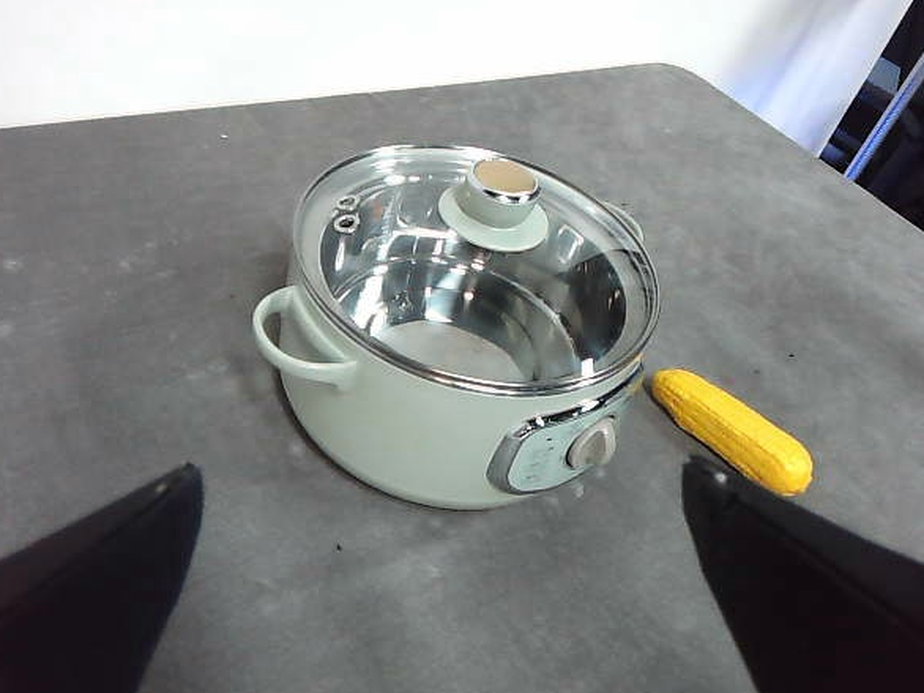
Q1. How distant is the pot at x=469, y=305 from the gripper fingertips? I need it in millimeters.
A1. 448 millimeters

Q2. So is the lid closer to the fingertips, or the round knob at x=595, y=447?
A2. The round knob

